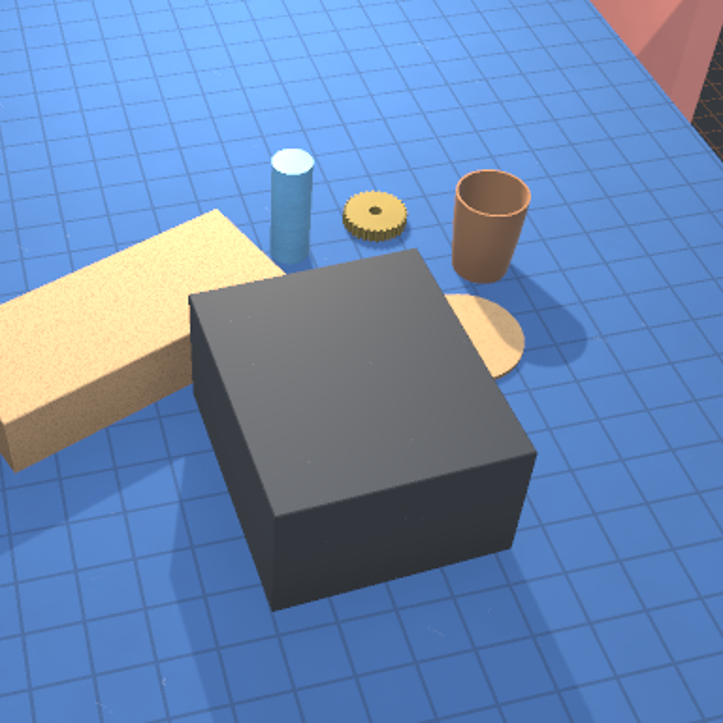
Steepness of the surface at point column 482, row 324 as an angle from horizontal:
0°
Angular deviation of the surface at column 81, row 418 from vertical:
0°
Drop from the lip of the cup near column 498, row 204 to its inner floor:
6.7 centimetres
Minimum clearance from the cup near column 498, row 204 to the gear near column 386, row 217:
4.4 centimetres
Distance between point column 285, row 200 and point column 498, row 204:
16.2 centimetres
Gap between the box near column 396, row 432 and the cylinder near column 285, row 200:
10.6 centimetres
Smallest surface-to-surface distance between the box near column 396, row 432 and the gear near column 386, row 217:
11.3 centimetres
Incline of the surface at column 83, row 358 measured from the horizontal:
0°
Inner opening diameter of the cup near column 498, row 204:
5.0 centimetres
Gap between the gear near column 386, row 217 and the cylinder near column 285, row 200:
3.6 centimetres
